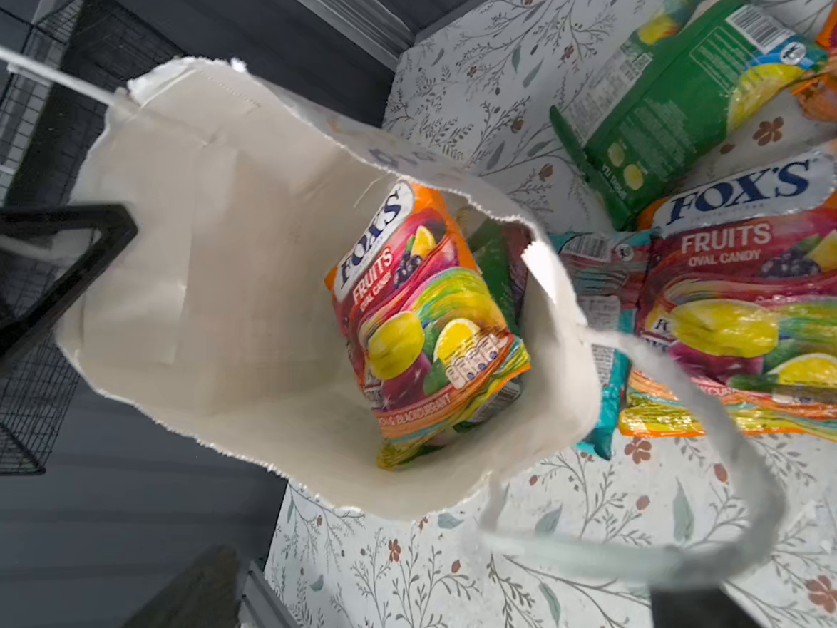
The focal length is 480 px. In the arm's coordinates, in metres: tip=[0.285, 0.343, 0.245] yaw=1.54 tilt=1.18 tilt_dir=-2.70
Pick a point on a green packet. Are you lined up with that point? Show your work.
Green packet: pixel (698, 69)
Where the gripper would land if lowered vertically: (790, 571)
Offset right in the image ≈ 0.044 m, ignoring height (the point only appears left of the landing spot because of the viewpoint)
Offset up in the image ≈ 0.260 m
Image right, in the arm's axes = (cos(yaw), sin(yaw)) = (cos(1.54), sin(1.54)) = (0.031, 1.000)
Image up, in the arm's axes = (-sin(yaw), cos(yaw)) = (-1.000, 0.031)
Move = offset right · image right + offset up · image up = 0.044 · (0.031, 1.000) + 0.260 · (-1.000, 0.031) = (-0.259, 0.052) m
Target = tip + move = (0.285, 0.343) + (-0.259, 0.052) = (0.026, 0.395) m
Distance to move = √((-0.259)² + 0.052²) = 0.264 m
Lined up (within 0.02 m)? 0.264 ≥ 0.02, so no
